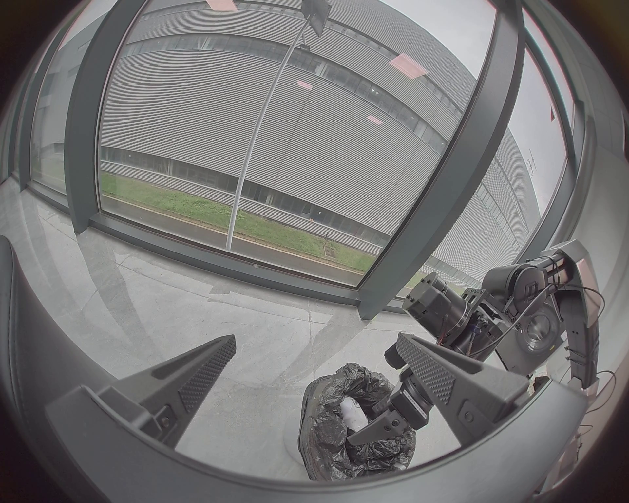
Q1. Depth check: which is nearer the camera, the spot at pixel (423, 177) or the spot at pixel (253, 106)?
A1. The spot at pixel (253, 106).

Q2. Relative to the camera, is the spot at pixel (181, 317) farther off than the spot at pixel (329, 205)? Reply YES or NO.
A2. NO.

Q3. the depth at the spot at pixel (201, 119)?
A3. 0.378 meters.

